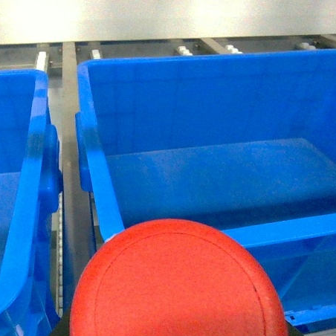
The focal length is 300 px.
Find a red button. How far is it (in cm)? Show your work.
Pixel: (179, 294)
Edge pixels: (76, 288), (274, 288)
Apparent size = 274 − 76 = 198 px
Real size ≈ 4.6 cm
Distance = focal length × real size / apparent size = 300 × 4.6 / 198 = 7.0 cm
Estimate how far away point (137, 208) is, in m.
0.420
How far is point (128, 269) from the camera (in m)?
0.070
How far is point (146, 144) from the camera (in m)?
0.490
